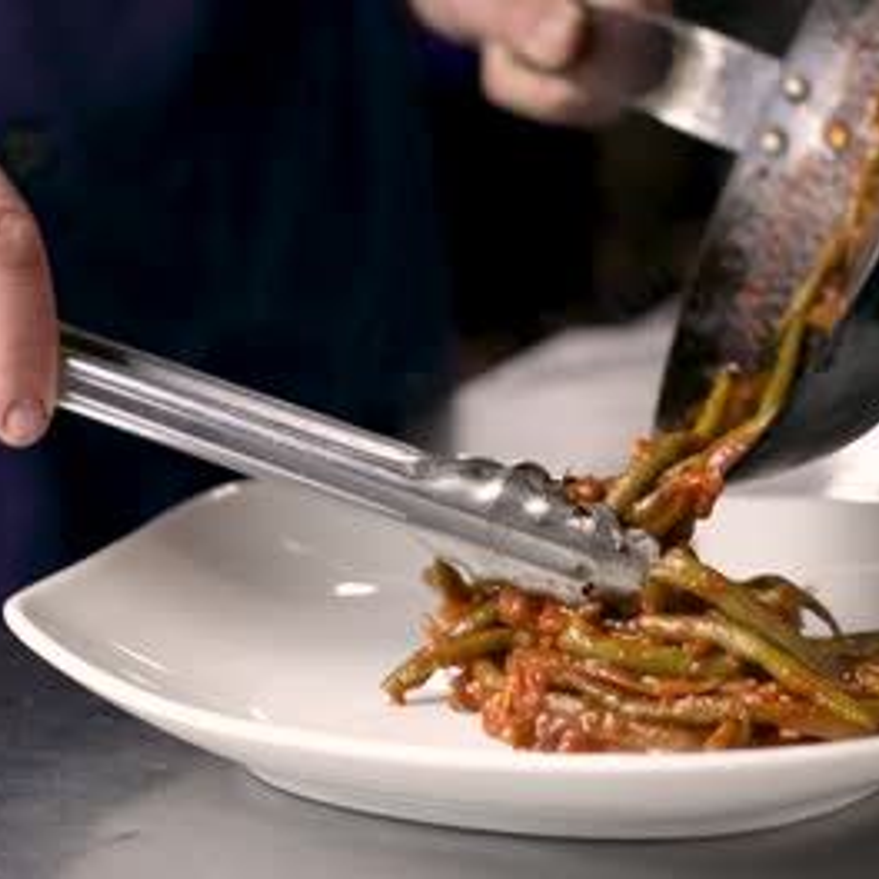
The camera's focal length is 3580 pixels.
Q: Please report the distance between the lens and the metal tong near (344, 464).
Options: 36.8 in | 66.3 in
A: 36.8 in
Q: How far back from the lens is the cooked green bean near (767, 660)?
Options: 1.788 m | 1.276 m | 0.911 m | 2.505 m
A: 0.911 m
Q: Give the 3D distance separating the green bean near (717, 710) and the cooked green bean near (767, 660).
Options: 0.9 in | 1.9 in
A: 0.9 in
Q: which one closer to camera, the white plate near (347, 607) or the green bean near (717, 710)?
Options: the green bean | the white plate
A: the green bean
